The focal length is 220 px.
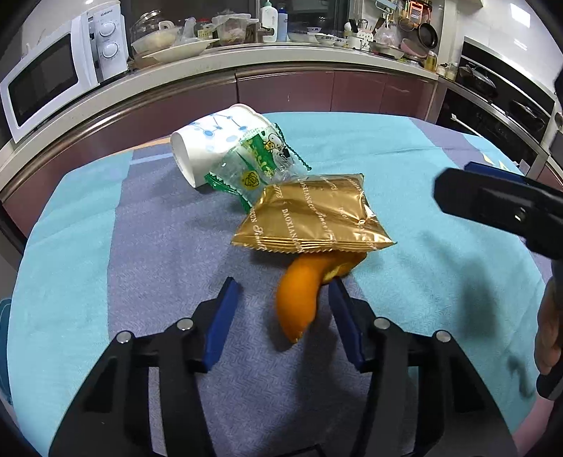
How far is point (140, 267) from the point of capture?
5.18 inches

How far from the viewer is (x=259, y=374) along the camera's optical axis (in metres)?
0.10

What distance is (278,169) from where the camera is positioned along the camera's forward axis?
151mm

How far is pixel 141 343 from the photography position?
6.6cm

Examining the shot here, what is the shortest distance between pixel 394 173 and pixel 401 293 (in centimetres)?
13.8

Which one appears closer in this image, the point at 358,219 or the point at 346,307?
the point at 346,307

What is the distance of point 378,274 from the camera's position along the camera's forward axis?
135 millimetres

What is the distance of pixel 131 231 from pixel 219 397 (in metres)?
0.14

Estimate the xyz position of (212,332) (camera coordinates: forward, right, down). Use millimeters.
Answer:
(74, -26, 40)

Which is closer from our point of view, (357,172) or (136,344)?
(136,344)

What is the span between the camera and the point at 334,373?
96 mm

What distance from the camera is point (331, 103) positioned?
65.8 cm

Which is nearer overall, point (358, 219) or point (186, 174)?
point (358, 219)

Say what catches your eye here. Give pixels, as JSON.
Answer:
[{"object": "blue-striped tablecloth", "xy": [85, 246]}]

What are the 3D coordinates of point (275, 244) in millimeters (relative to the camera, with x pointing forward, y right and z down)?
(111, -3, 8)

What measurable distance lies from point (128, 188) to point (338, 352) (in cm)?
23.5

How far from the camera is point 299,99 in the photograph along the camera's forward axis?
0.57m

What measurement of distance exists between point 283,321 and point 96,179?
27.5cm
